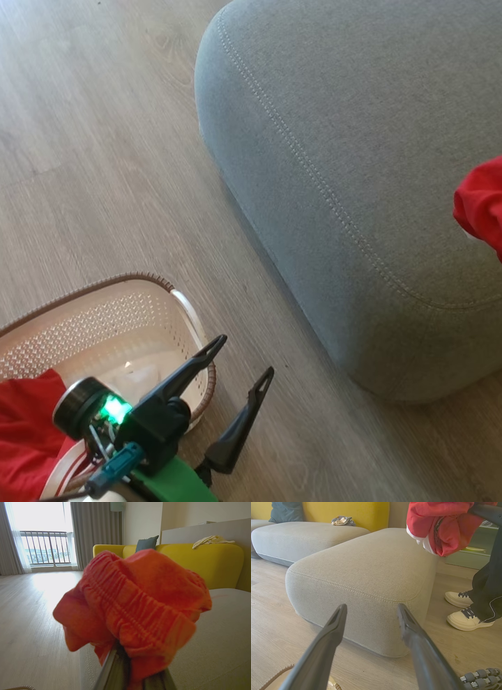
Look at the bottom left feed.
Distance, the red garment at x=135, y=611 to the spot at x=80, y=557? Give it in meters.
About 3.624 m.
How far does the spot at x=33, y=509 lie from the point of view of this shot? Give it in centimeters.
282.2 cm.
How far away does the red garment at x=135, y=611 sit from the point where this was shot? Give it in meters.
Its depth is about 0.068 m.
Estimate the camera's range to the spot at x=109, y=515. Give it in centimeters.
Roughly 333.6 cm from the viewpoint.
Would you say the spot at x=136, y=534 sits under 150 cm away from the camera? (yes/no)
no
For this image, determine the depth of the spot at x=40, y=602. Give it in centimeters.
It's 152.6 cm away.
